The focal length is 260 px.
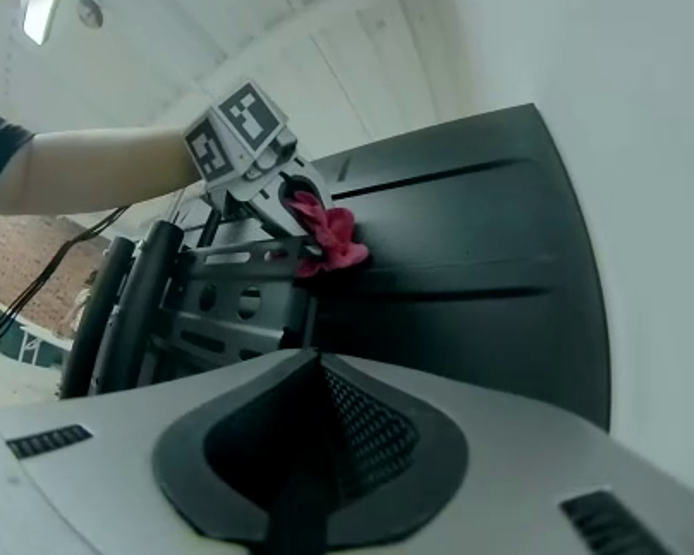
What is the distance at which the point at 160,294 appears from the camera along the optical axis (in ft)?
0.923

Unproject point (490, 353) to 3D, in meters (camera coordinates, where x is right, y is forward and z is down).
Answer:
(0.113, 0.197, 0.062)

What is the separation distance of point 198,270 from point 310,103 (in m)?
1.657

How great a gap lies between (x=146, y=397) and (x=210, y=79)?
180.2cm

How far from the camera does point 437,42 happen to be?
1.015 metres

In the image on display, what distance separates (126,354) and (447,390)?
0.331 meters

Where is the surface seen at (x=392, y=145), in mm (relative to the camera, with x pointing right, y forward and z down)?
(66, 327, -180)

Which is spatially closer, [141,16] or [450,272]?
[450,272]

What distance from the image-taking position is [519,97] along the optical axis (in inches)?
13.59

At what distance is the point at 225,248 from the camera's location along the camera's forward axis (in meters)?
0.261

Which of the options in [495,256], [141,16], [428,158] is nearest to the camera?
[495,256]

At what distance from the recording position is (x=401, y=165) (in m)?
0.302

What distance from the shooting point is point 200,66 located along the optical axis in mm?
1137

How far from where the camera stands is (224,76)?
1.149 metres

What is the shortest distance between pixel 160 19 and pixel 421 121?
5.901 ft

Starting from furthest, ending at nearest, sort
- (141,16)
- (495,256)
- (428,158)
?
(141,16)
(428,158)
(495,256)

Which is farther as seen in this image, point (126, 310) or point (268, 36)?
point (268, 36)

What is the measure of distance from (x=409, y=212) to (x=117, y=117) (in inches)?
103.36

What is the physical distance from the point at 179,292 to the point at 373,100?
1671mm

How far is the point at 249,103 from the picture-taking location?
187mm

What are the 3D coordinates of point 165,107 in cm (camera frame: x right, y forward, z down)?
(-137.1, 141.2, -124.5)

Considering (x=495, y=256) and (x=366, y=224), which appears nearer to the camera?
(x=495, y=256)

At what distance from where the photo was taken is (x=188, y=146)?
192 millimetres
